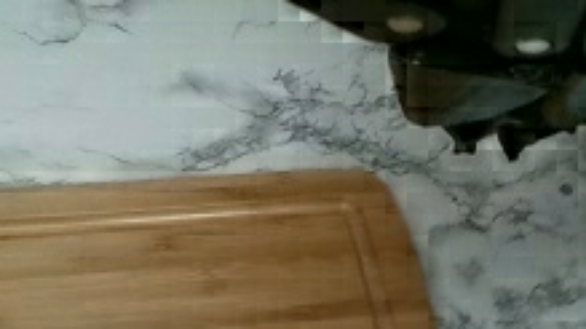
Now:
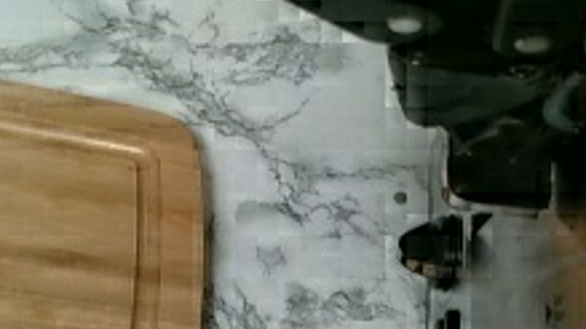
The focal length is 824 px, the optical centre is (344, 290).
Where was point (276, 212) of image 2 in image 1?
[463, 230]
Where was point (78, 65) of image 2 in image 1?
[261, 149]
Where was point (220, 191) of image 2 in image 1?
[410, 223]
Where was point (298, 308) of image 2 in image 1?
[507, 308]
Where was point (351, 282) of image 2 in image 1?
[546, 274]
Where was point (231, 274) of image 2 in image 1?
[440, 293]
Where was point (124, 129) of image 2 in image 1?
[322, 191]
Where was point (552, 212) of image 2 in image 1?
out of view
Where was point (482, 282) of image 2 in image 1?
out of view
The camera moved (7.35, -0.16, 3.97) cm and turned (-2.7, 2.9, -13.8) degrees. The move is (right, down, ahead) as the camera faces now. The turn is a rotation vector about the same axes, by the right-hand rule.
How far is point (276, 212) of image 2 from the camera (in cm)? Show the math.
Match in image 1: (463, 230)
Lens distortion: small
With the camera's turn undone = (463, 230) rotated by (2.7, -2.9, 13.8) degrees = (437, 217)
Disparity in x = 437 − 276 = 161 px
Pixels from centre = 437 − 344 = 93 px
Depth = (focal length × move right − pixels from centre × move ahead) ÷ disparity = (824 × 7.35 − 93 × 3.97) ÷ 161 = (6056.4 − 369.21) ÷ 161 = 5687.19 ÷ 161 = 35.3 cm
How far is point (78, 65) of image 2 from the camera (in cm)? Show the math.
Match in image 1: (261, 149)
Lens distortion: small
With the camera's turn undone = (261, 149) rotated by (2.7, -2.9, 13.8) degrees = (259, 87)
Disparity in x = 259 − 78 = 181 px
Pixels from centre = 259 − 344 = -85 px
Depth = (focal length × move right − pixels from centre × move ahead) ÷ disparity = (824 × 7.35 − (-85) × 3.97) ÷ 181 = (6056.4 − (-337.45)) ÷ 181 = 6393.85 ÷ 181 = 35.3 cm
